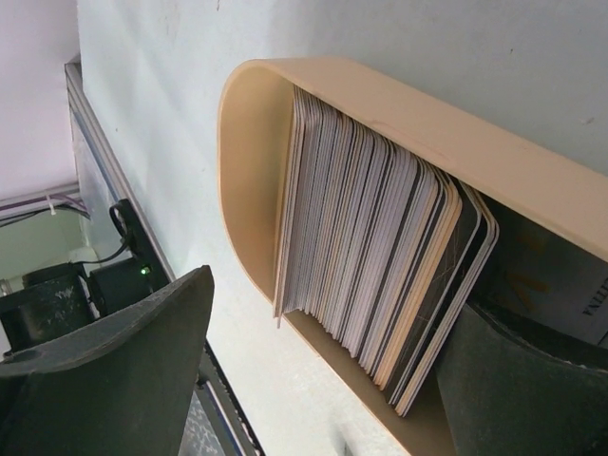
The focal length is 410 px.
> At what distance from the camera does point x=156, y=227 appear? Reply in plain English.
In this image, the depth of point x=156, y=227 is roughly 46 cm.
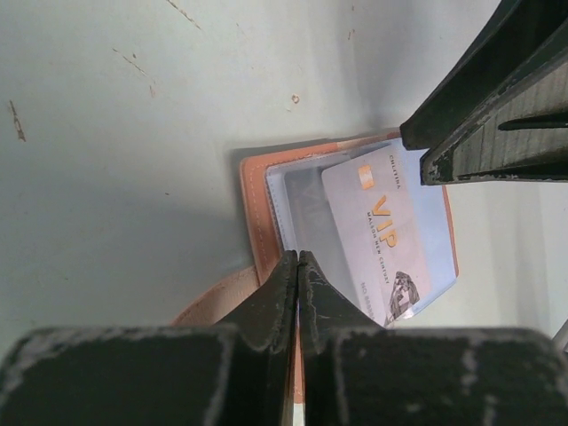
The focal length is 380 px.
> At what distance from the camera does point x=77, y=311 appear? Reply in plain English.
In this image, the depth of point x=77, y=311 is roughly 11 cm.
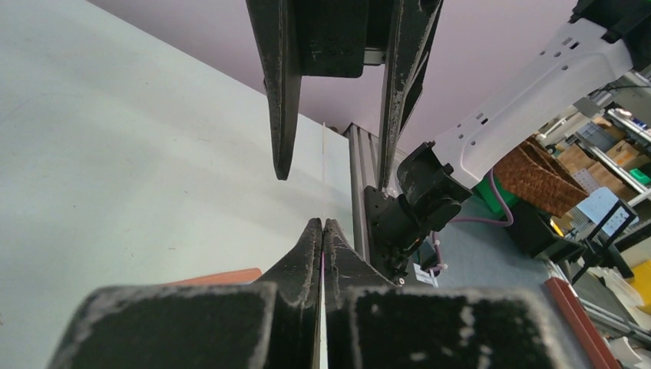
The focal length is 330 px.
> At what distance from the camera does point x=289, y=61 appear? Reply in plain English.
In this image, the depth of point x=289, y=61 is roughly 15 cm.
